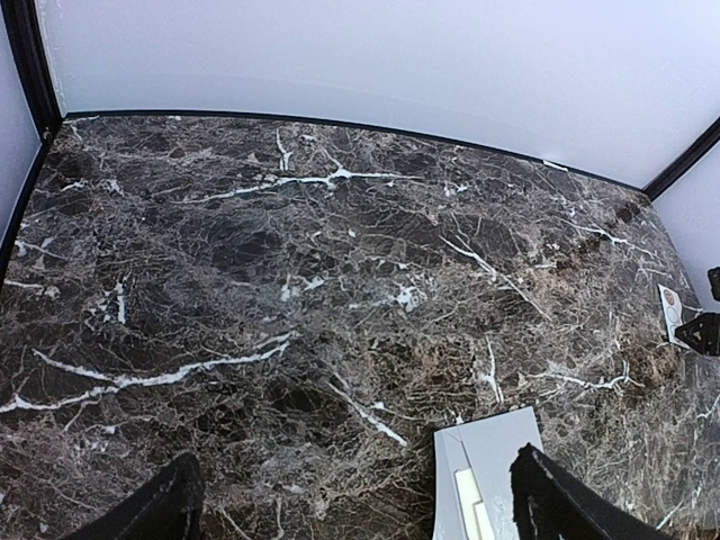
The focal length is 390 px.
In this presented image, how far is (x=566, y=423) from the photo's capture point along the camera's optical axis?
35.2 cm

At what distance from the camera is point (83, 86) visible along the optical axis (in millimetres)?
366

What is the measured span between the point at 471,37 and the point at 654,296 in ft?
1.664

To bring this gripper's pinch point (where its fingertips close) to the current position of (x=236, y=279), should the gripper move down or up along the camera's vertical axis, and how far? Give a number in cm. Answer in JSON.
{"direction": "up", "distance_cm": 4.7}

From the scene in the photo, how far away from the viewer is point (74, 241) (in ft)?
0.992

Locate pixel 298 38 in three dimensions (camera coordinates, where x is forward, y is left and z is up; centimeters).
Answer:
(38.6, 5.9, 26.7)

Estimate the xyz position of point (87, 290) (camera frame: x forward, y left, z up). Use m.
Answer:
(0.286, 0.231, -0.017)

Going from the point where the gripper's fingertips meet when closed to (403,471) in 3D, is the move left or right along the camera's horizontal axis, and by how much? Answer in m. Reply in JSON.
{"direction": "right", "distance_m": 0.041}

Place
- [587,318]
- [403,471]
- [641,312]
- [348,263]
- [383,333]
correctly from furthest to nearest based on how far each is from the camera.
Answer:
[641,312]
[587,318]
[348,263]
[383,333]
[403,471]

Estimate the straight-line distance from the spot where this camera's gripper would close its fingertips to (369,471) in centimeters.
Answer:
21.8

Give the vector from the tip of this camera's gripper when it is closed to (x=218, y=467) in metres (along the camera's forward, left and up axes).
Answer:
(0.161, 0.101, -0.093)

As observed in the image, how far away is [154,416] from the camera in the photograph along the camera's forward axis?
0.257 metres

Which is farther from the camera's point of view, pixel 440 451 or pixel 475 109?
pixel 475 109

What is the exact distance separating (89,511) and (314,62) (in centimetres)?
50.4

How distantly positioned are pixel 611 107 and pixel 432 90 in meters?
0.341

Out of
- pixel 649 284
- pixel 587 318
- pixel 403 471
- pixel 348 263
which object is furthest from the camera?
pixel 649 284

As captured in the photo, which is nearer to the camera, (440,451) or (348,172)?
(440,451)

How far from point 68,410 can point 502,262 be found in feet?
1.532

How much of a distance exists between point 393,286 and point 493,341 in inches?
4.77

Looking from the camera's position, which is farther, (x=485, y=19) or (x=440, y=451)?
(x=485, y=19)

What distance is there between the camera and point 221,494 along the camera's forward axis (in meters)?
0.243

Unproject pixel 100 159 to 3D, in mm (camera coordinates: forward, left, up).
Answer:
(353, 275, 124)

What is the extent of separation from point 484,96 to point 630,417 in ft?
1.580

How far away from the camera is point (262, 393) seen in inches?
11.49

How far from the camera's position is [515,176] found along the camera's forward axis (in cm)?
53.9

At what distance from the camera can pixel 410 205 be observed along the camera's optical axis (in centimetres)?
43.7

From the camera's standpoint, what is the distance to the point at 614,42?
404 millimetres
